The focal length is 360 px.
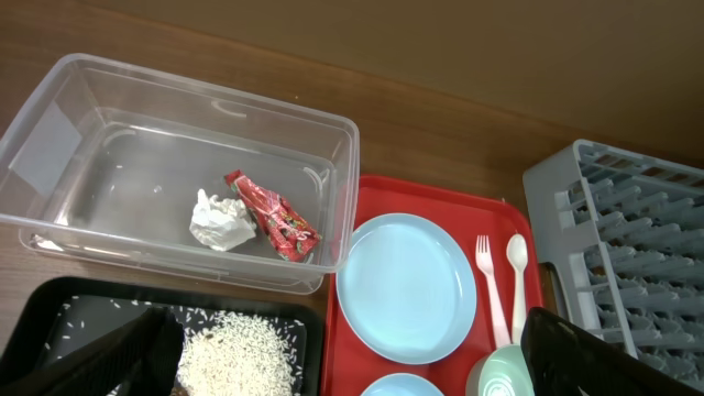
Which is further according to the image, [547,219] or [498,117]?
[498,117]

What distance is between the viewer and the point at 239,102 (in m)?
0.40

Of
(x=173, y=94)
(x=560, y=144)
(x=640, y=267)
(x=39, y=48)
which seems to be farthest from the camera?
(x=560, y=144)

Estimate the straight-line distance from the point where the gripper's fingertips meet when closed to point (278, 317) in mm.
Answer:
330

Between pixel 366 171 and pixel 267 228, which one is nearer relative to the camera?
pixel 267 228

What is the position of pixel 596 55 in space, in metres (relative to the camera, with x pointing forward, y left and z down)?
(0.543, -0.374, -0.221)

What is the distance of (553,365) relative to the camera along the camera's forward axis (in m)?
0.08

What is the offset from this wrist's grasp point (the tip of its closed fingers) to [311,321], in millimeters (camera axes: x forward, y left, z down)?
(294, 44, 100)

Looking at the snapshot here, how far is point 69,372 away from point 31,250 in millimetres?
414

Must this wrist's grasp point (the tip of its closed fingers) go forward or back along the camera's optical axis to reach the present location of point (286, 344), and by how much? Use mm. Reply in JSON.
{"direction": "forward", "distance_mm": 296}

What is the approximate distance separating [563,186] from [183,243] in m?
0.52

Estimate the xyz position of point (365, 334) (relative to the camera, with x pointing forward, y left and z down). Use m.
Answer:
(0.411, -0.014, 0.156)

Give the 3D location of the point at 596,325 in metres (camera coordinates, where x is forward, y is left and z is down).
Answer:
(0.442, -0.305, 0.158)

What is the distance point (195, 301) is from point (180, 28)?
16.50 inches

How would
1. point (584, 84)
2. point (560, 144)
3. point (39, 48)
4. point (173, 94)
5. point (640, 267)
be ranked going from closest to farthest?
point (173, 94) → point (39, 48) → point (640, 267) → point (584, 84) → point (560, 144)

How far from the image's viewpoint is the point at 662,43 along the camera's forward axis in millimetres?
519

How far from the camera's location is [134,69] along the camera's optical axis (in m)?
0.37

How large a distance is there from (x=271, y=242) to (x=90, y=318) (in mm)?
192

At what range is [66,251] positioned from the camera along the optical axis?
36.8cm

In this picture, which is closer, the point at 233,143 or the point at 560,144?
the point at 233,143

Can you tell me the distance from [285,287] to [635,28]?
0.59 m

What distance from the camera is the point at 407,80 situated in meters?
0.61

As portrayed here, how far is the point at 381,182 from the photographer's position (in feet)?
1.65

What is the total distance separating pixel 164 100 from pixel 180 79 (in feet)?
0.15

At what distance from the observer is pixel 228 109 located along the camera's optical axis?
1.353 feet

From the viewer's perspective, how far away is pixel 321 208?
0.47 m

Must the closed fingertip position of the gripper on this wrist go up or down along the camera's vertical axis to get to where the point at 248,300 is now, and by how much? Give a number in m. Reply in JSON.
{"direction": "down", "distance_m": 0.073}
